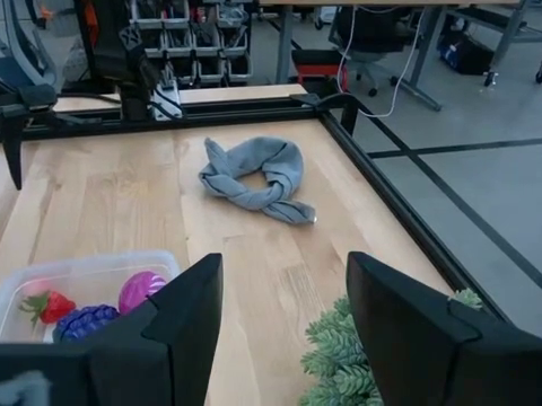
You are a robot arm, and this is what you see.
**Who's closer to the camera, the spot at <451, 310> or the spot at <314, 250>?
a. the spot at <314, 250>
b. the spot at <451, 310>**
b. the spot at <451, 310>

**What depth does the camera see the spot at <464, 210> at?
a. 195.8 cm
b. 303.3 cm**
a. 195.8 cm

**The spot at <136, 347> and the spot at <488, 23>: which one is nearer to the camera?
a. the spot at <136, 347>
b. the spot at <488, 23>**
a. the spot at <136, 347>

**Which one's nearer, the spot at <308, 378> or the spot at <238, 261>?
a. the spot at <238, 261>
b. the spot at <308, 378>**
b. the spot at <308, 378>

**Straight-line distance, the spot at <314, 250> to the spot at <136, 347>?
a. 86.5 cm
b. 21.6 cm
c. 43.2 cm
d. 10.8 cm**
c. 43.2 cm

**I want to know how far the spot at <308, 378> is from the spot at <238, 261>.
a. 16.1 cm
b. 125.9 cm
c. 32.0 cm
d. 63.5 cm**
a. 16.1 cm

